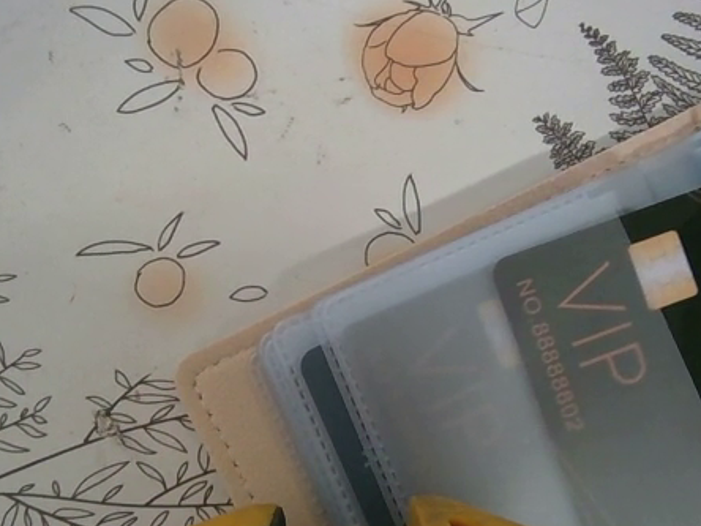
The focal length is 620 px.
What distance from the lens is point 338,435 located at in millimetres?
94

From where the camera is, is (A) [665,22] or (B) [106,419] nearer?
(B) [106,419]

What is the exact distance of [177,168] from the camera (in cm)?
10.4

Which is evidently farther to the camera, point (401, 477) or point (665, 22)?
point (665, 22)

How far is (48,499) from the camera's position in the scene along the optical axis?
9.7 centimetres

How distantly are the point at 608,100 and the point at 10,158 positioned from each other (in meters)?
0.105

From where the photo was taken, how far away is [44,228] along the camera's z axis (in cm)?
10.0

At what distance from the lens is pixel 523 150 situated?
11.3 centimetres

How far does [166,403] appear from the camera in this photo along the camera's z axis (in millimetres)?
101

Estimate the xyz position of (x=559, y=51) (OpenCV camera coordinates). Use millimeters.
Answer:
(38, -38, 116)

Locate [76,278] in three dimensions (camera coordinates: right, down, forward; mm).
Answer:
(-45, 3, 100)

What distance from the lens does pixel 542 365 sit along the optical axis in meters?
0.097

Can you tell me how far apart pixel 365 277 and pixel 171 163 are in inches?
1.48

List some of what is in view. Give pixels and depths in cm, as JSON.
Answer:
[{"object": "desk", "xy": [24, 109], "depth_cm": 10.1}]

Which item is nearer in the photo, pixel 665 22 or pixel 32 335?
pixel 32 335

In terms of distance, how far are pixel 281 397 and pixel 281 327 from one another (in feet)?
0.037

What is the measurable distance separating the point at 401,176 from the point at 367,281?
0.021 meters

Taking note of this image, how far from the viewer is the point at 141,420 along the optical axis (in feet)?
0.327
